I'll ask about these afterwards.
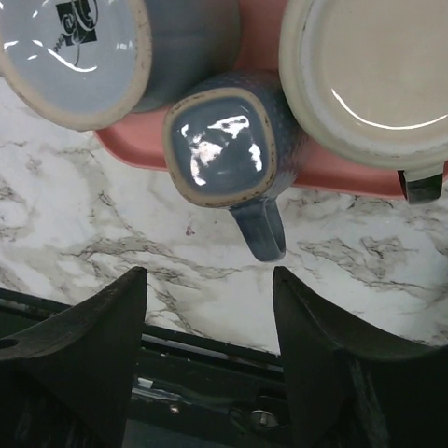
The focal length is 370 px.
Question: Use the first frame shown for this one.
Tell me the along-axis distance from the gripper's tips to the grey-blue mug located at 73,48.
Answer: Something like 0.056 metres.

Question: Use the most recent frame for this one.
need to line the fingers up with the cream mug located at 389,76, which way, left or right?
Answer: Right, judging by the image.

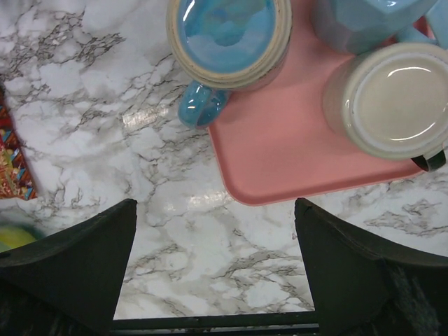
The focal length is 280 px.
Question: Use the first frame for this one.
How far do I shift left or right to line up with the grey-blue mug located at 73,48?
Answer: Roughly 0.049 metres to the left.

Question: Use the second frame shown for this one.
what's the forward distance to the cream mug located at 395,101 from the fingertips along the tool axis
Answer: About 0.079 metres.

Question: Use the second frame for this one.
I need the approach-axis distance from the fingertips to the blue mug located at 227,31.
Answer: Around 0.099 metres forward.

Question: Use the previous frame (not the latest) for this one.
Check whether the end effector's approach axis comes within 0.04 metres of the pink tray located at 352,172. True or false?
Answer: False.

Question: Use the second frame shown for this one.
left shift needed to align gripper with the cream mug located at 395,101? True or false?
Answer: False.

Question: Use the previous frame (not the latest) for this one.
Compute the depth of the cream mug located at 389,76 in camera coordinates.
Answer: 0.118 metres, roughly.

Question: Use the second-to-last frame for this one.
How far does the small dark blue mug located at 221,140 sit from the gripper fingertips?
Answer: The fingertips are 0.054 metres from the small dark blue mug located at 221,140.

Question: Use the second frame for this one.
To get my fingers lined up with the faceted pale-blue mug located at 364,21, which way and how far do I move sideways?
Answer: Close to 0.097 metres to the right.

